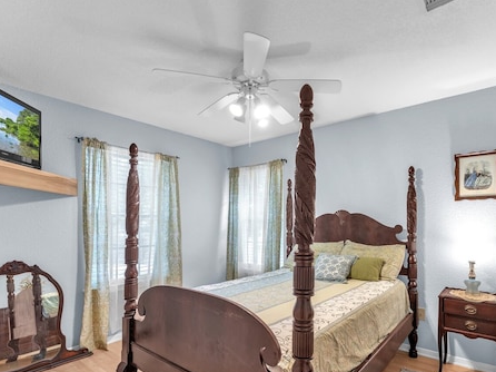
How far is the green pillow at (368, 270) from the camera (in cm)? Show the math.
Edge pixels: (350, 268), (382, 268)
Actual span ≈ 31.9 cm
Span in pixels = 382 - 350 = 32 px
Focal length ≈ 310 px
Depth = focal length * actual span / span in pixels = 310 * 31.9 / 32 = 309.0 cm
